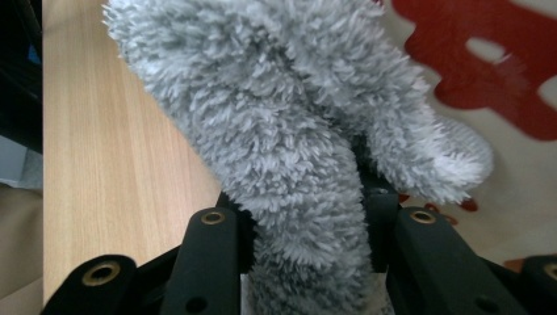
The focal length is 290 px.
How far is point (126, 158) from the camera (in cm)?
19.3
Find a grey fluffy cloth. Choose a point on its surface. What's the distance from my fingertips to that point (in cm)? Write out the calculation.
Where the fingertips would meet: at (300, 179), depth: about 11.2 cm
Grey fluffy cloth: at (279, 79), depth: about 6.8 cm
Forward = object depth - fingertip depth = 6.8 - 11.2 = -4.4 cm
Right of the fingertips: about -0.9 cm
Down from the fingertips: about -2.7 cm
Straight-line distance = sqrt(forward^2 + right^2 + down^2) = sqrt((-4.4)^2 + (-0.9)^2 + (-2.7)^2) = 5.2 cm
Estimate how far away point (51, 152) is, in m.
0.217
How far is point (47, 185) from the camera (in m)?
0.208
